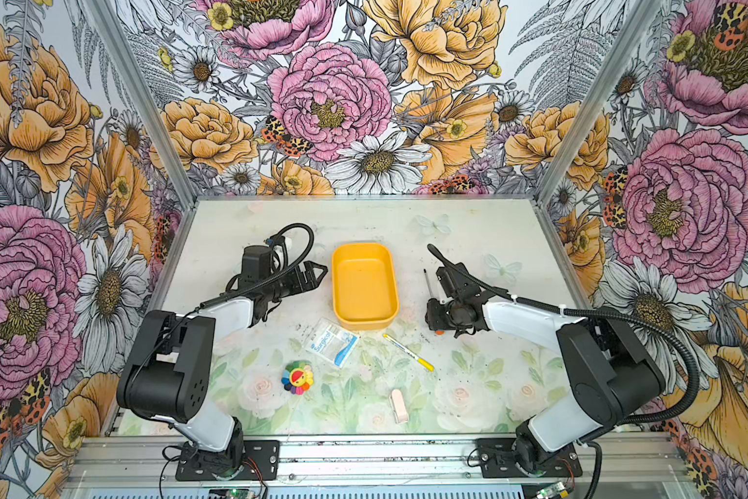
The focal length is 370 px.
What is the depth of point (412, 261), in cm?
108.8
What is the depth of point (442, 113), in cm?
104.7
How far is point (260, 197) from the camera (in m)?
1.283
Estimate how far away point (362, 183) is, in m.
1.244
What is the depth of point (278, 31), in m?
0.878
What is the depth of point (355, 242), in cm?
112.4
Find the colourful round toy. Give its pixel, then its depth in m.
(298, 377), 0.849 m
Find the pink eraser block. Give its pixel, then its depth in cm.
(401, 412), 79.1 cm
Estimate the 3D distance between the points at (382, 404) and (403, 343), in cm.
15.4
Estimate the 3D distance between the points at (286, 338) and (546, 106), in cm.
93.9
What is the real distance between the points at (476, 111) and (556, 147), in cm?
30.5
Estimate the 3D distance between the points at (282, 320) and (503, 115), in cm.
83.0
